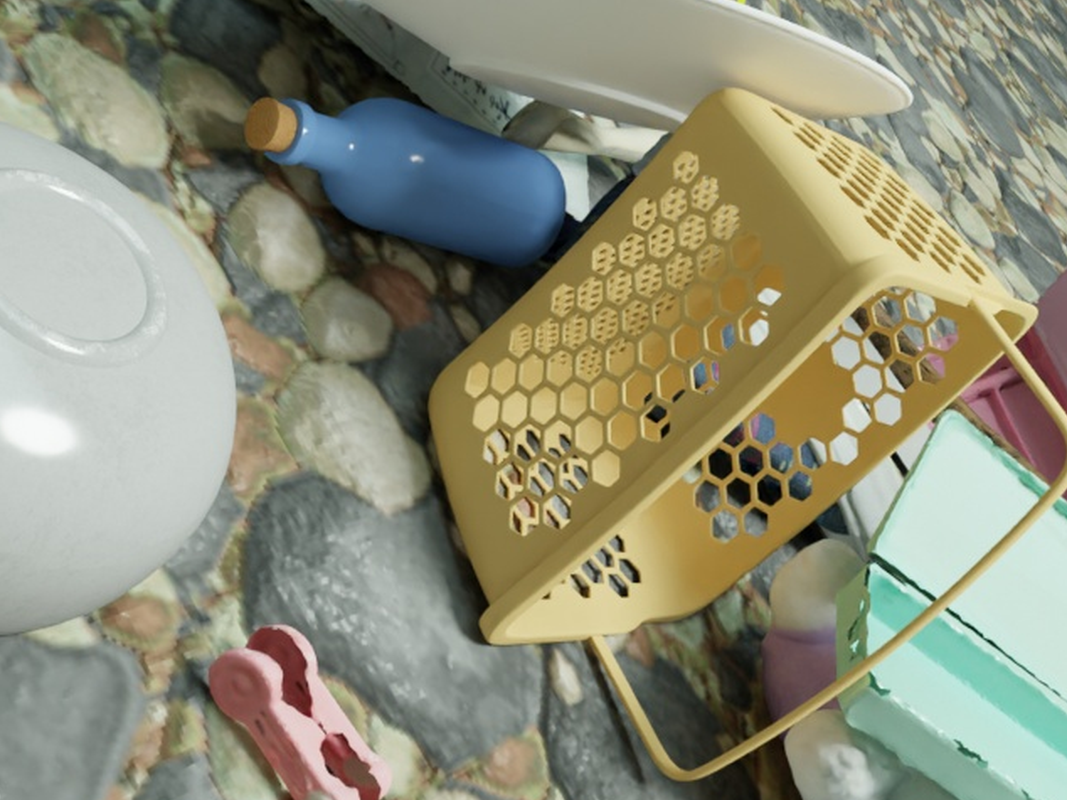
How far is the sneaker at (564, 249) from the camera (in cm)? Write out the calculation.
Opposite edges: (642, 155), (804, 545)
Real span across the view ≈ 18.1 cm
Apparent span = √((804 − 642)² + (545 − 155)²) = 422 px
Focal length ≈ 1540 px
Depth = focal length × real span ÷ apparent span = 1540 × 18.1 ÷ 422 = 66.1 cm
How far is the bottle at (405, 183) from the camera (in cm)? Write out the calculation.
Opposite edges: (245, 124), (566, 217)
Real span across the view ≈ 12.3 cm
Apparent span = √((566 − 245)² + (217 − 124)²) = 334 px
Depth = focal length × real span ÷ apparent span = 1540 × 12.3 ÷ 334 = 56.7 cm
